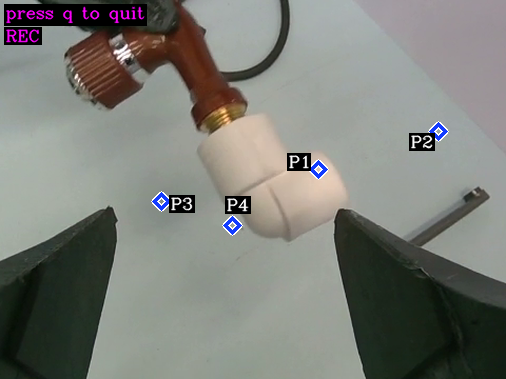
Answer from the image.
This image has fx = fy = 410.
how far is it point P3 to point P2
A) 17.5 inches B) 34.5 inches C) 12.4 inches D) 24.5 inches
A) 17.5 inches
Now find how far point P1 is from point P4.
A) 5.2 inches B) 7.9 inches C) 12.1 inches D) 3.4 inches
C) 12.1 inches
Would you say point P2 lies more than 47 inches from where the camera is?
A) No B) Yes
A) No
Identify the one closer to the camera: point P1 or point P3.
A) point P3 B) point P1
B) point P1
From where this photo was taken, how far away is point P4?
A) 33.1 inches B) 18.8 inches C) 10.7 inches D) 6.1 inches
B) 18.8 inches
